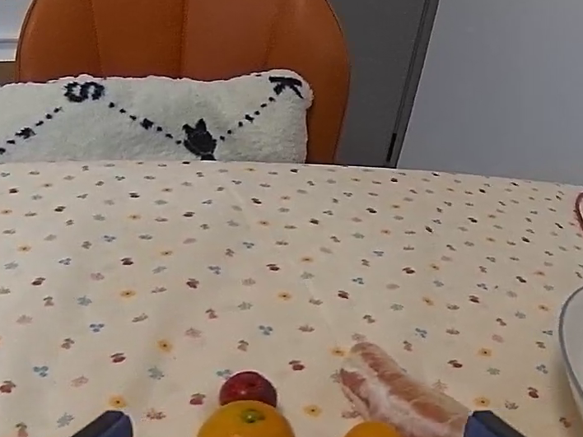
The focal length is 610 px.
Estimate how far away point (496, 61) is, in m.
1.58
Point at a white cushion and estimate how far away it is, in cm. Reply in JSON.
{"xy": [137, 116], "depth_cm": 73.2}
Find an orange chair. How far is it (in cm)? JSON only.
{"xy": [186, 29], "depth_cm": 85.4}
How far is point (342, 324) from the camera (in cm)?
34.2
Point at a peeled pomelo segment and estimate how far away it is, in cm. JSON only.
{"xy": [404, 403], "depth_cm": 26.6}
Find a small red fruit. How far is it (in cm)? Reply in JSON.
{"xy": [248, 388], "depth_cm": 26.0}
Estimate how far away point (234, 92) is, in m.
0.82
